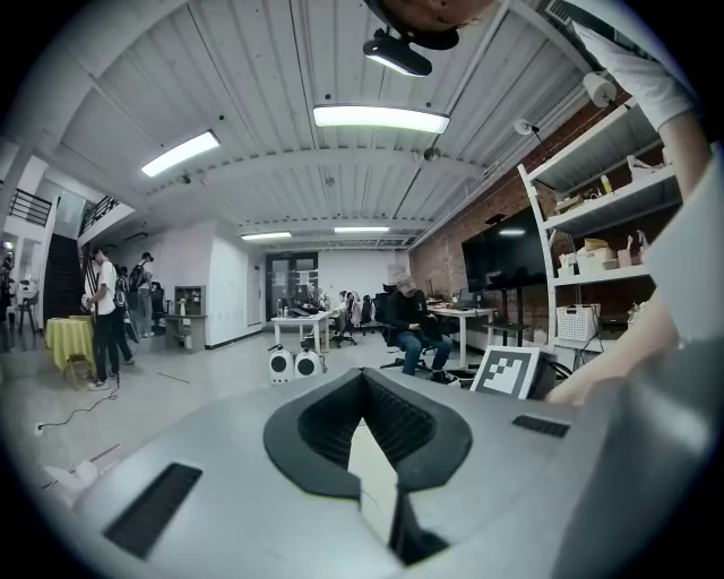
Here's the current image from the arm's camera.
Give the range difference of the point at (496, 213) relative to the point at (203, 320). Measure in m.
approximately -0.82m

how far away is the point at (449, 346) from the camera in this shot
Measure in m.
approximately 1.66m

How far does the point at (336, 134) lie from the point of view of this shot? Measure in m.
approximately 1.67m

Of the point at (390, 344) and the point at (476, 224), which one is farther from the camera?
the point at (476, 224)

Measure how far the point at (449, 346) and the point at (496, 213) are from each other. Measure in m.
approximately 2.06m

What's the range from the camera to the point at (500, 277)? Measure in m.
approximately 1.61m

